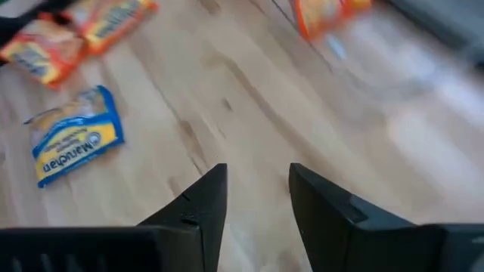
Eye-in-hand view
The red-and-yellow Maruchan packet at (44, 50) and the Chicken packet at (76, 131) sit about 198 millimetres from each other.
